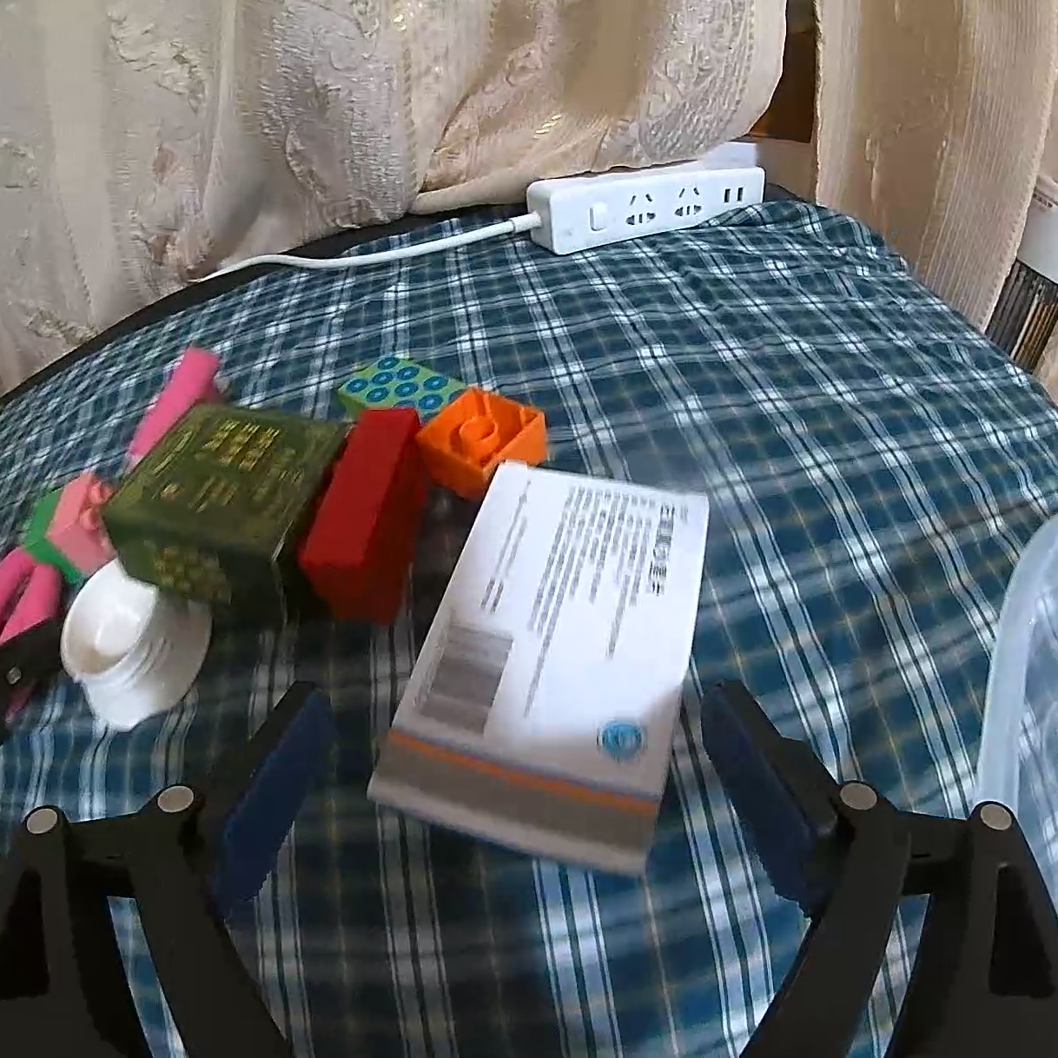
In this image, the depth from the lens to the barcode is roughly 4.9 in.
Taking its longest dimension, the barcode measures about 1.0 in.
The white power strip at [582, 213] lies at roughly 11.0 in from the camera.
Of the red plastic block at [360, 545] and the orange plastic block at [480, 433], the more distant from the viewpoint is the orange plastic block.
